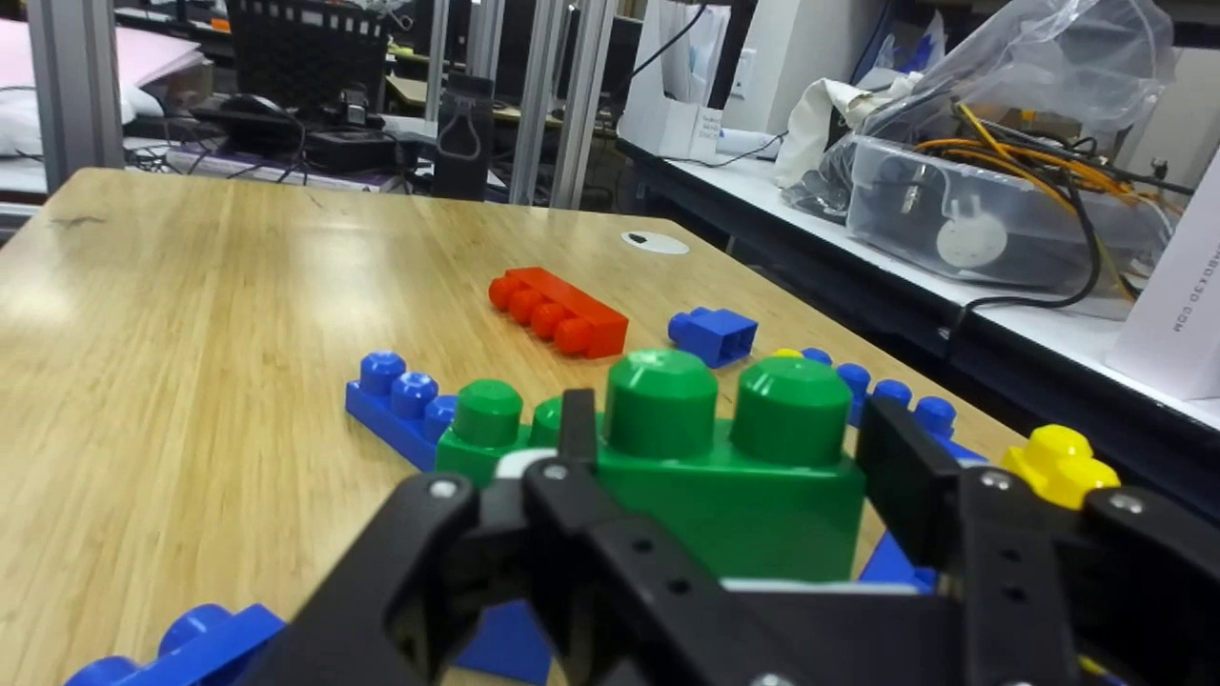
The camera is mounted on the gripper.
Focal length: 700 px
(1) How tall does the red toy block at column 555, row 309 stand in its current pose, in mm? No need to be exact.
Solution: roughly 32 millimeters
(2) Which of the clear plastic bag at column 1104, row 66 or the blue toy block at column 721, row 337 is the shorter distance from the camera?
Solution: the blue toy block
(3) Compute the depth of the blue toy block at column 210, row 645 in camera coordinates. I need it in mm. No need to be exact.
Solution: roughly 215 millimeters
